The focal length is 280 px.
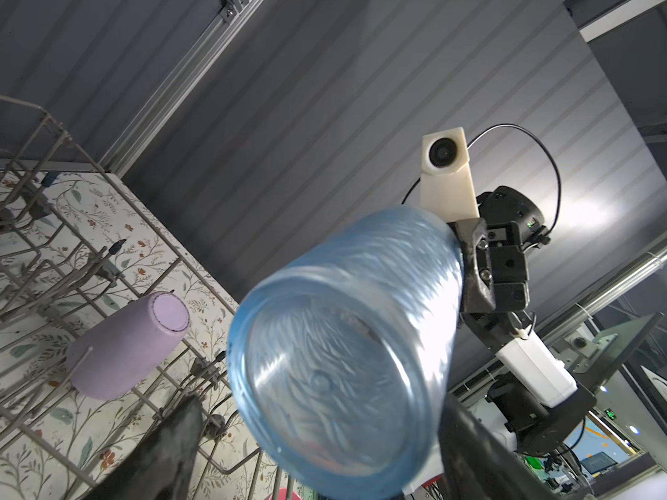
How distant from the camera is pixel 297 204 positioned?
682mm

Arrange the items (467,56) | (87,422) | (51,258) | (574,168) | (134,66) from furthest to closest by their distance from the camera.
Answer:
(574,168) > (467,56) > (134,66) > (51,258) > (87,422)

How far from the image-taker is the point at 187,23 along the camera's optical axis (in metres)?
0.522

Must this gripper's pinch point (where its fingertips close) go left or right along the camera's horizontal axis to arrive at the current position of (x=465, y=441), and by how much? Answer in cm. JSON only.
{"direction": "right", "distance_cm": 4.1}

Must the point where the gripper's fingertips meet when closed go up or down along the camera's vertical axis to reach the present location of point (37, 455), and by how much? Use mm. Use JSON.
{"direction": "down", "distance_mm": 130}

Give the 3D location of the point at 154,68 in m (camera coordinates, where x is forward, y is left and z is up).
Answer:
(0.541, 0.360, 0.340)

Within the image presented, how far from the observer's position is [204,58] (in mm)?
593

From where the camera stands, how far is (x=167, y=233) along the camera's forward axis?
0.635 metres

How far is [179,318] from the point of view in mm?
294

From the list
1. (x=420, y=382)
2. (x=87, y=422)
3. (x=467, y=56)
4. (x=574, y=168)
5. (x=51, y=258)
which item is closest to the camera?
(x=420, y=382)

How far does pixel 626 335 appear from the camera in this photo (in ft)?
2.080

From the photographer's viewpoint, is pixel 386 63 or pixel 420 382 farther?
pixel 386 63

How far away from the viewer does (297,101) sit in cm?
63.0

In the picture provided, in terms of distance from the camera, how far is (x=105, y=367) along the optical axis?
266 millimetres

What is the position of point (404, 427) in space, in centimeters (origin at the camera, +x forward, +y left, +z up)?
(7.7, -1.9, -4.5)

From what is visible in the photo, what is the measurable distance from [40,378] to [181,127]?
1.786 feet

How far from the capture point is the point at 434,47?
61.1 centimetres

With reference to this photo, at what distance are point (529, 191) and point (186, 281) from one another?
0.803 metres

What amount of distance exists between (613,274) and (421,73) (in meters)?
0.657

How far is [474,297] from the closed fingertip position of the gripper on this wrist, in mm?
143

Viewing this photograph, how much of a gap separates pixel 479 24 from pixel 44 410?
0.910 meters

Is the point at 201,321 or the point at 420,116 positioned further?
the point at 420,116

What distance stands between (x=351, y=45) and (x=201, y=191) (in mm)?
463

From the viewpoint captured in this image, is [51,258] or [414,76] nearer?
[51,258]

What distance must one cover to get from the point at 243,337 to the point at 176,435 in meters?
0.030

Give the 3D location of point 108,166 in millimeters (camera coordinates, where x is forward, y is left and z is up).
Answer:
(634, 535, 187)

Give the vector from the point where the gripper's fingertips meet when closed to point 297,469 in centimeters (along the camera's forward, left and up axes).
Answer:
(-1.1, 0.6, -1.2)
